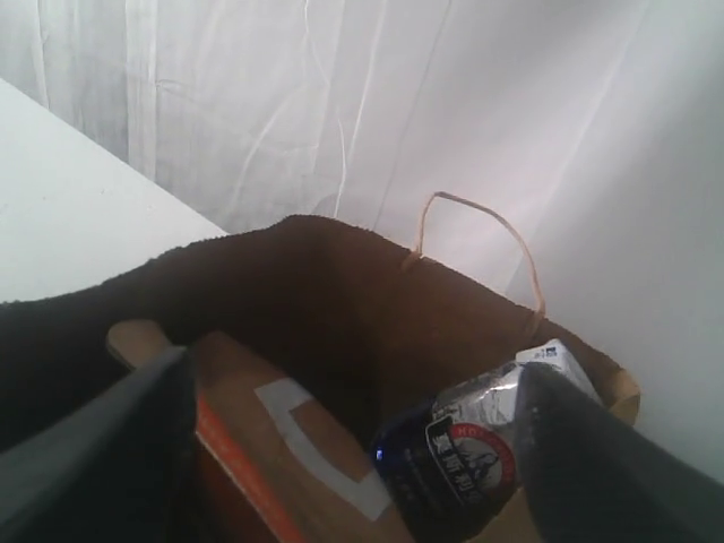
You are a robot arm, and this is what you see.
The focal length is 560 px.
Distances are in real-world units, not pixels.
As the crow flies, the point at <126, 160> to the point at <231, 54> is 276mm.
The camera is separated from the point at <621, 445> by 86mm.
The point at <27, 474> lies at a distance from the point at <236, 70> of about 608mm.
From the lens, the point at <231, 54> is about 621mm away.
